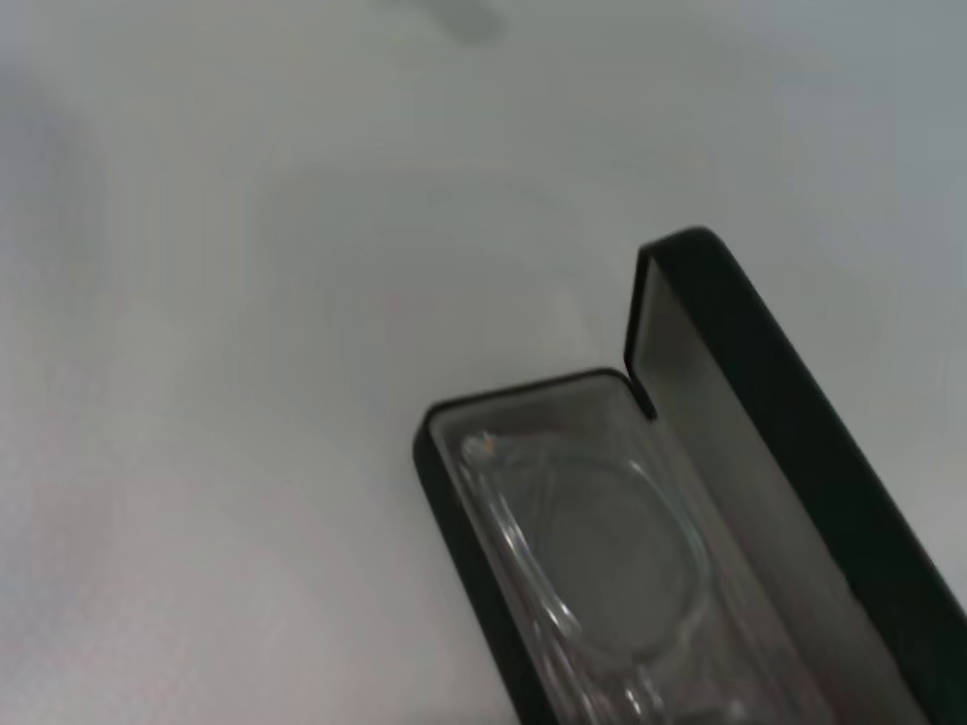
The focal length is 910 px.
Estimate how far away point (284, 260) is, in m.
0.234
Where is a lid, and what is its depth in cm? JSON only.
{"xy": [713, 366], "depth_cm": 17.8}
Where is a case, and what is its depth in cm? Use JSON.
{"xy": [680, 544], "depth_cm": 21.3}
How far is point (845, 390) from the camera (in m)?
0.281
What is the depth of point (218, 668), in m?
0.179
